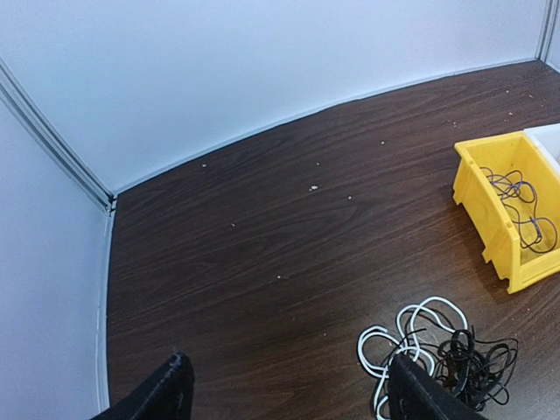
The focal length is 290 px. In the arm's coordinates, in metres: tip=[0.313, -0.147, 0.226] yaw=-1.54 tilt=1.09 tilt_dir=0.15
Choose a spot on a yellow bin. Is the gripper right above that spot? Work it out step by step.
Yellow bin: pixel (504, 153)
Where the gripper would land: (337, 397)
Gap right in the image ≈ 0.256 m
Gap up in the image ≈ 0.248 m
Image right, in the arm's axes = (cos(yaw), sin(yaw)) = (cos(-1.54), sin(-1.54)) = (0.031, -1.000)
Image up, in the arm's axes = (-sin(yaw), cos(yaw)) = (1.000, 0.031)
Move = gap right · image right + gap up · image up = 0.256 · (0.031, -1.000) + 0.248 · (1.000, 0.031) = (0.256, -0.248) m
New position = tip + move = (0.313, -0.147) + (0.256, -0.248) = (0.569, -0.395) m
Length of the move = √(0.256² + (-0.248)²) = 0.356 m
Lined up (within 0.02 m)? 0.356 ≥ 0.02, so no
